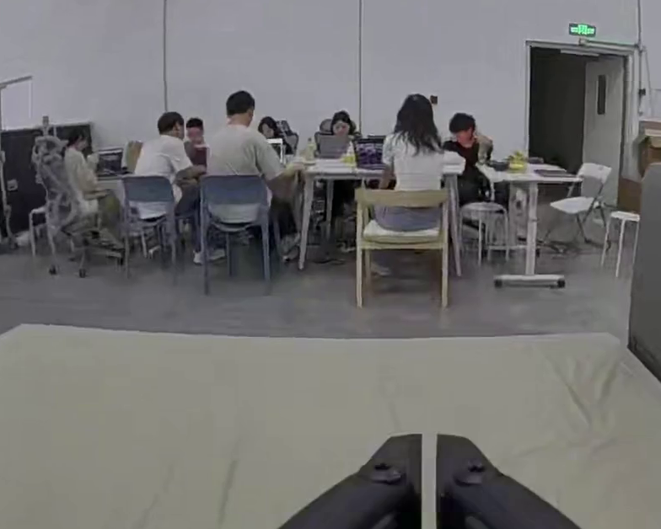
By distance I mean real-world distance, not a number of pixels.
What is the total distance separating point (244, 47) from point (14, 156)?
121.16 inches

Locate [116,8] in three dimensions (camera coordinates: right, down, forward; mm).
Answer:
(-3120, -3425, 5717)

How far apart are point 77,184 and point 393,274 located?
274.9 cm

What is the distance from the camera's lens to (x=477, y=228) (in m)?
4.320

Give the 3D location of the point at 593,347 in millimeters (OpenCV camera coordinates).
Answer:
(720, 240, 1178)

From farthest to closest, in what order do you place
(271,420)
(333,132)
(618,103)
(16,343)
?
(618,103) → (333,132) → (16,343) → (271,420)

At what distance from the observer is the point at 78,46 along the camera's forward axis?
5.935 metres

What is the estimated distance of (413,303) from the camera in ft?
9.723

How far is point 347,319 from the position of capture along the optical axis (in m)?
2.793

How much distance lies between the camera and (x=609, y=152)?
5791mm

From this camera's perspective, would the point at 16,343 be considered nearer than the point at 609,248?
Yes

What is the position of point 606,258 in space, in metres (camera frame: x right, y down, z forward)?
(2.327, -0.039, 3.604)

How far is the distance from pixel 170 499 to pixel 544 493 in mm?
650

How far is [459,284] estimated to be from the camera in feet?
10.725

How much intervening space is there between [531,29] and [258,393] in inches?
227.69

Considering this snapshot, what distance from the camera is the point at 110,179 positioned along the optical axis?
4.189 metres

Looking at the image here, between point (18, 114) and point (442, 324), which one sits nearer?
point (442, 324)

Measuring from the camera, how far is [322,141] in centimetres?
434.9

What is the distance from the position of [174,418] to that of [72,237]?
138.85 inches

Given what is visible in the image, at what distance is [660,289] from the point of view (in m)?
0.964

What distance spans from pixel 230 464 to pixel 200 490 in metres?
0.089

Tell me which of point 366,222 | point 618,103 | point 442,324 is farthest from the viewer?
point 618,103
